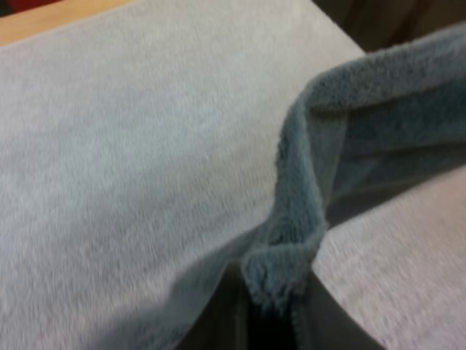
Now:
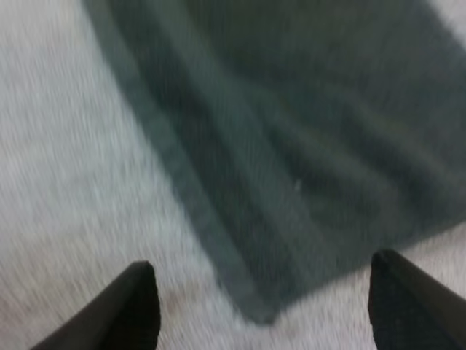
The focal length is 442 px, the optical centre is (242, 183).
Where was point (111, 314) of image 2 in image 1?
on the gripper
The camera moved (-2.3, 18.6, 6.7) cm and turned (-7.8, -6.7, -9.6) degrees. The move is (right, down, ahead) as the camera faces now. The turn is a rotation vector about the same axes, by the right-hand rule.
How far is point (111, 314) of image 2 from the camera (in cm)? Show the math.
Same point in image 1: it moves with the camera, so can't triangulate
Estimated depth ≈ 8.1 cm
